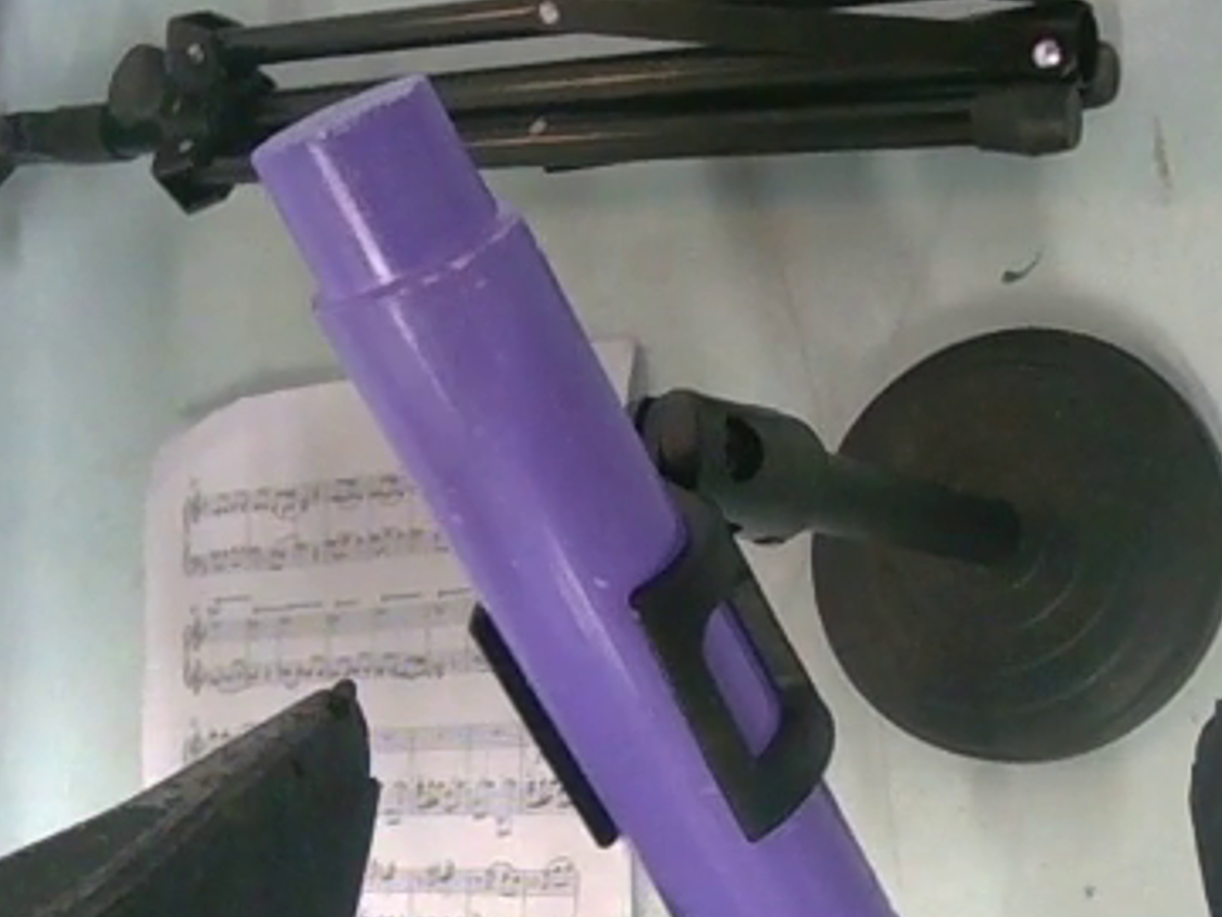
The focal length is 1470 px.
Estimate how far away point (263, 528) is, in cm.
52.3
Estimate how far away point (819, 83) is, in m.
0.387
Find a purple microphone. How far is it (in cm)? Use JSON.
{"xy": [599, 558], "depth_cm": 20.6}
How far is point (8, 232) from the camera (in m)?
0.635
